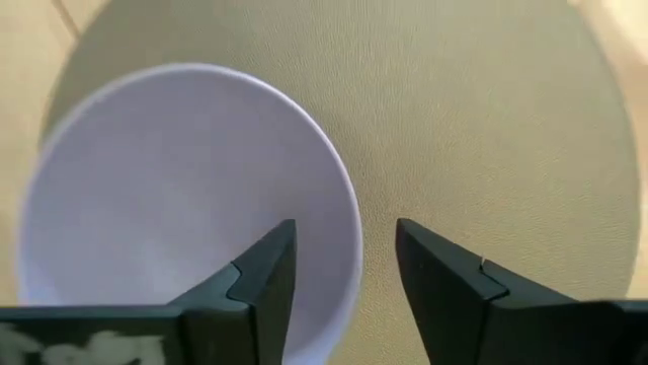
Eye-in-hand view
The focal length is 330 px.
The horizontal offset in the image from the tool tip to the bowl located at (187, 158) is 85 millimetres to the left.
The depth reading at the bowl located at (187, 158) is 181 millimetres.
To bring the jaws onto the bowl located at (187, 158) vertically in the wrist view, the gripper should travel 3 millimetres up.
